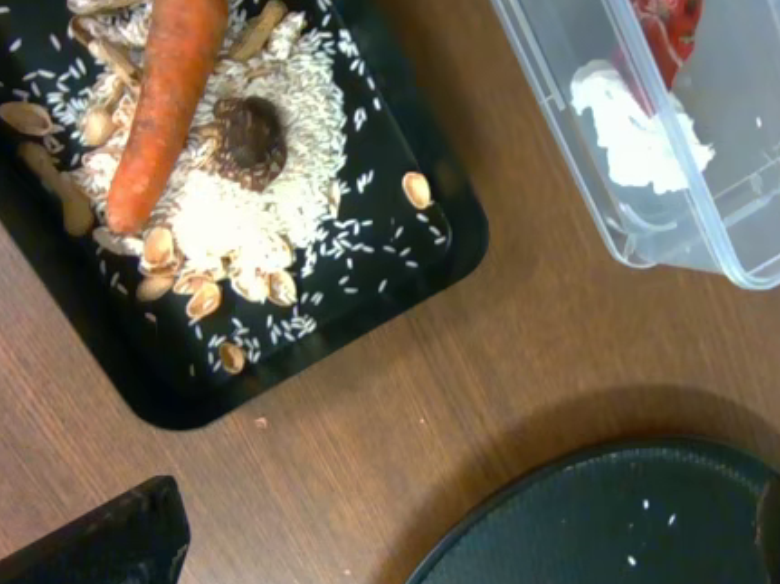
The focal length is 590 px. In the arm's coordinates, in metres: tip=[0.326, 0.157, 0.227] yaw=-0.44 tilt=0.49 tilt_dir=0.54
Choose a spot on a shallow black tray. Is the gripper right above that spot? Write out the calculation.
Shallow black tray: pixel (151, 351)
Going straight down, the gripper lands at: (354, 339)
Error right in the image ≈ -0.099 m
Error up in the image ≈ -0.006 m
Image right, in the arm's axes = (cos(yaw), sin(yaw)) = (cos(-0.44), sin(-0.44)) = (0.905, -0.426)
Image up, in the arm's axes = (-sin(yaw), cos(yaw)) = (0.426, 0.905)
Move = error right × image right + error up × image up = -0.099 × (0.905, -0.426) + (-0.006) × (0.426, 0.905) = (-0.092, 0.037) m
Target = tip + move = (0.326, 0.157) + (-0.092, 0.037) = (0.234, 0.194) m
Distance to move = √((-0.092)² + 0.037²) = 0.099 m
Lined up (within 0.02 m)? 0.099 ≥ 0.02, so no
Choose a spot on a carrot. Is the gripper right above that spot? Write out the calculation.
Carrot: pixel (190, 8)
Going straight down, the gripper lands at: (354, 339)
Error right in the image ≈ -0.072 m
Error up in the image ≈ 0.152 m
Image right, in the arm's axes = (cos(yaw), sin(yaw)) = (cos(-0.44), sin(-0.44)) = (0.905, -0.426)
Image up, in the arm's axes = (-sin(yaw), cos(yaw)) = (0.426, 0.905)
Move = error right × image right + error up × image up = -0.072 × (0.905, -0.426) + 0.152 × (0.426, 0.905) = (0.000, 0.168) m
Target = tip + move = (0.326, 0.157) + (0.000, 0.168) = (0.326, 0.325) m
Distance to move = √(0.000² + 0.168²) = 0.168 m
Lined up (within 0.02 m)? 0.168 ≥ 0.02, so no
